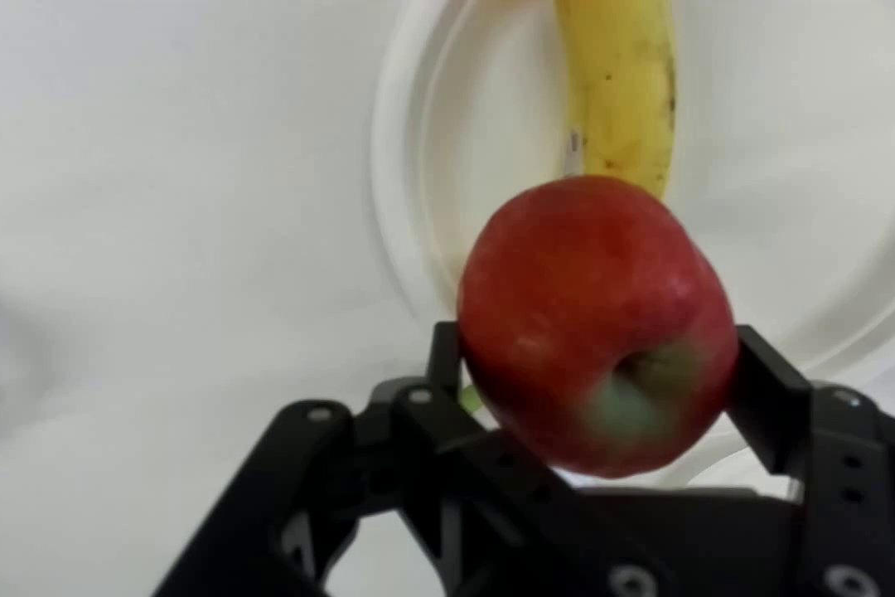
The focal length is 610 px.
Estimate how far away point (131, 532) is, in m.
0.32
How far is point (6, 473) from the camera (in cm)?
30.7
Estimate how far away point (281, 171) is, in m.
0.23
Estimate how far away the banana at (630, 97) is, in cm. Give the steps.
True span ≈ 3.3 cm
Endpoints: (568, 101), (675, 95)
Apparent span = √((675 - 568)² + (101 - 95)²) = 107 px
Depth = focal length · true span / apparent span = 610 · 3.3 / 107 = 18.8 cm
